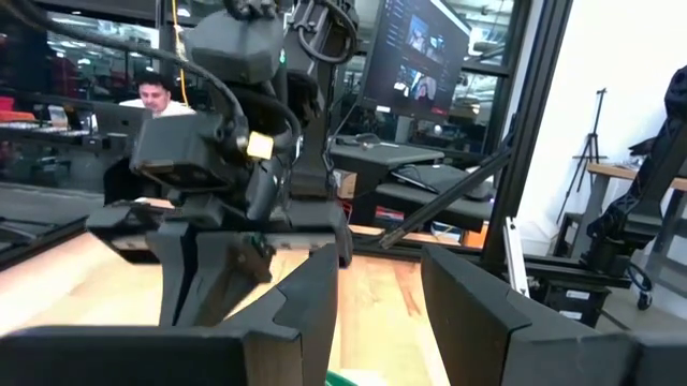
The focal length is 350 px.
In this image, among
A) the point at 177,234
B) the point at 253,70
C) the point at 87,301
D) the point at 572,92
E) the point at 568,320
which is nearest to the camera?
the point at 568,320

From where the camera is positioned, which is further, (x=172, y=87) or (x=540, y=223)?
(x=540, y=223)

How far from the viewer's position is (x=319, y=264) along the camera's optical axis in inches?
3.48

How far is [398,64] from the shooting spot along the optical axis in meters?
1.00

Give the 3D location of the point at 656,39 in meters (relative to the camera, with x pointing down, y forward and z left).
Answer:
(-1.247, 2.730, -2.456)

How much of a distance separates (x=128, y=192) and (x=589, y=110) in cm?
365.2

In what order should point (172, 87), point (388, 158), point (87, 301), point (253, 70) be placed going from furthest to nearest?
point (172, 87)
point (388, 158)
point (87, 301)
point (253, 70)

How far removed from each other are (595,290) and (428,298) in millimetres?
714

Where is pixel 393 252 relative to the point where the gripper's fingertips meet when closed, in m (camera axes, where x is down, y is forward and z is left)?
(0.085, 0.535, -0.077)

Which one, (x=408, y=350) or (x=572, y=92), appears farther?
(x=572, y=92)

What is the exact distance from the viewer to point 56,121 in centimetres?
192.2

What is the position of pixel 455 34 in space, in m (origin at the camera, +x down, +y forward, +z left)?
(-0.559, 1.195, -0.377)

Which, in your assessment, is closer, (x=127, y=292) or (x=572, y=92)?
(x=127, y=292)

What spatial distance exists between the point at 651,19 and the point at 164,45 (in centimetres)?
403.5

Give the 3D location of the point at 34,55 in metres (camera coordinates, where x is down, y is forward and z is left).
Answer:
(-1.215, 2.962, 2.683)

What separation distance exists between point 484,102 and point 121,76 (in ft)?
12.03

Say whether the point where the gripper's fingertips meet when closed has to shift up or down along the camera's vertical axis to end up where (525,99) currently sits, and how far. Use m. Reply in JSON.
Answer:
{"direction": "up", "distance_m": 0.181}

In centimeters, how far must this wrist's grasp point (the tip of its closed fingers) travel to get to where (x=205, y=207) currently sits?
13.8

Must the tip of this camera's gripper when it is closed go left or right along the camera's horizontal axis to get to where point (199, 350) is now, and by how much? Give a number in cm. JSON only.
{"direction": "left", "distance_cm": 2.5}

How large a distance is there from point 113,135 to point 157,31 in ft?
5.71

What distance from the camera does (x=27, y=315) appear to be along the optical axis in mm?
354

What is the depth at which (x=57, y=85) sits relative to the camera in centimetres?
309.7

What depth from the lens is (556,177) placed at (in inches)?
124.87

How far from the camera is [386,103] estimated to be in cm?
103.3

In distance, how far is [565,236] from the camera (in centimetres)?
307.9

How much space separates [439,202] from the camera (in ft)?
2.29

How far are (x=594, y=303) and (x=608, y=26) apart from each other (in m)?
3.21
